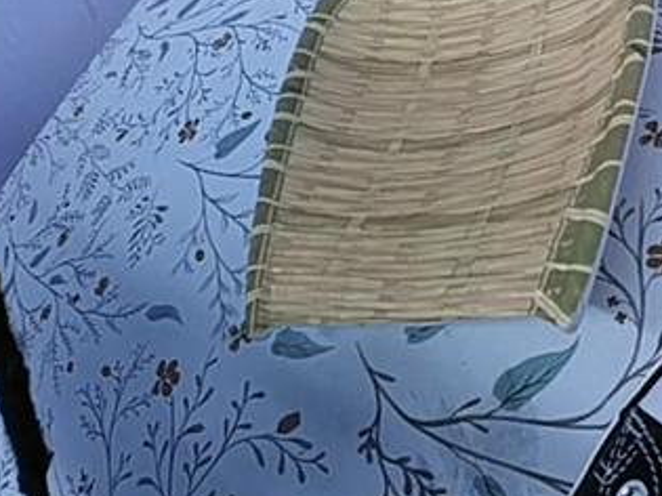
the spot at (x=364, y=484) z-depth:
23.4 cm
the spot at (x=454, y=232) compared to the spot at (x=91, y=181), nearer:
the spot at (x=454, y=232)
camera range to the spot at (x=276, y=244):
27.2 cm
depth reading for the spot at (x=543, y=32):
27.8 cm
depth reading for the spot at (x=299, y=190):
28.5 cm
depth to the spot at (x=534, y=70):
27.0 cm
